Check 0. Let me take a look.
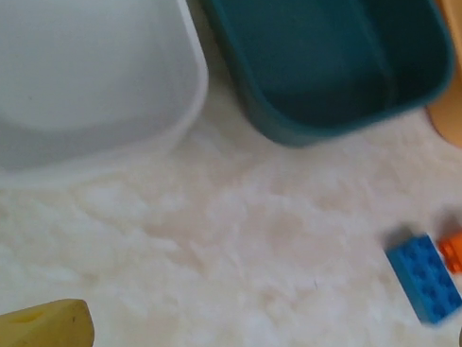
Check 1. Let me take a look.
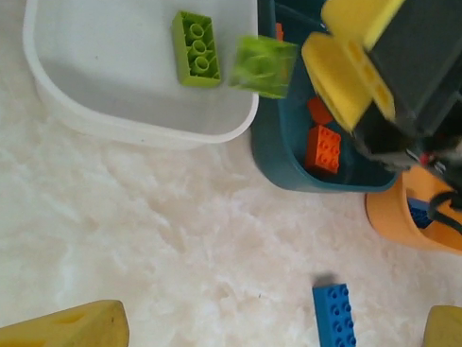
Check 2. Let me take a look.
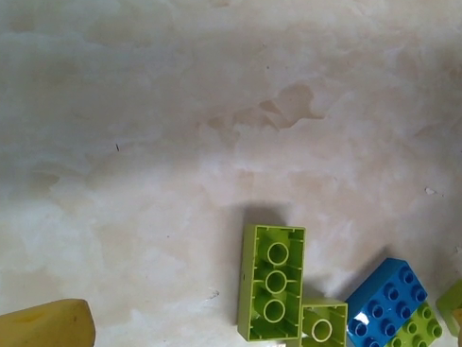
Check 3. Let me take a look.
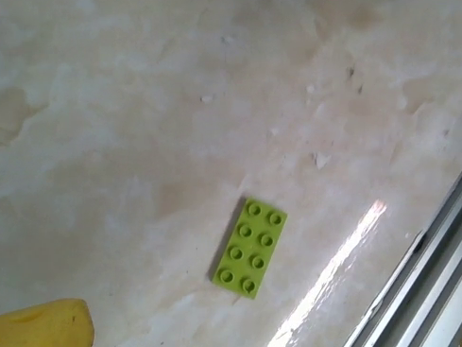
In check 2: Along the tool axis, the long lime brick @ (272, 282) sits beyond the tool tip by 10 cm.
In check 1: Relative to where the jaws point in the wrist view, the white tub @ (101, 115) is 1 cm up.
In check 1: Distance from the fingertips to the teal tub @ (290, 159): 23 cm.
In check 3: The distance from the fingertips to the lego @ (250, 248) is 16 cm.
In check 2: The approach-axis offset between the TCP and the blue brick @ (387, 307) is 11 cm.
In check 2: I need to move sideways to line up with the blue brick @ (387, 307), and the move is 7 cm right.
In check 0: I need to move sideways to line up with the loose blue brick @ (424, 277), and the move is 11 cm right.
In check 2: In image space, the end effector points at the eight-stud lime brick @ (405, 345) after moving down.
